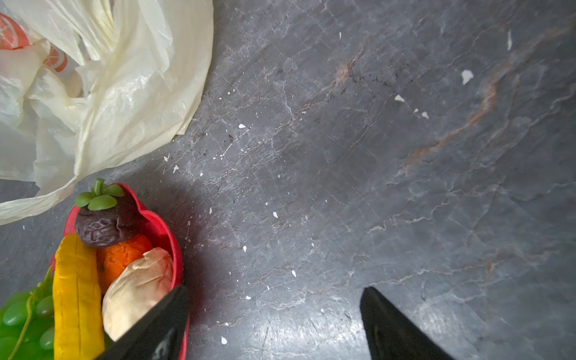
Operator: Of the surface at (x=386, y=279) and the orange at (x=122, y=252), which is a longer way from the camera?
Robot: The orange at (x=122, y=252)
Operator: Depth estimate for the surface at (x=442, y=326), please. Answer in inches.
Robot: About 6.0 in
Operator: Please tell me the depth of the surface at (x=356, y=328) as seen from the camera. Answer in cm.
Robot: About 17.4 cm
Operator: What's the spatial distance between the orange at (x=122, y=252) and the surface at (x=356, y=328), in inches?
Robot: About 10.2 in
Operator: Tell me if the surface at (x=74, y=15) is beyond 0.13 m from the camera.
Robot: Yes
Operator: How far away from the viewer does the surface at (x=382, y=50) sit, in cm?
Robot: About 18.7 cm
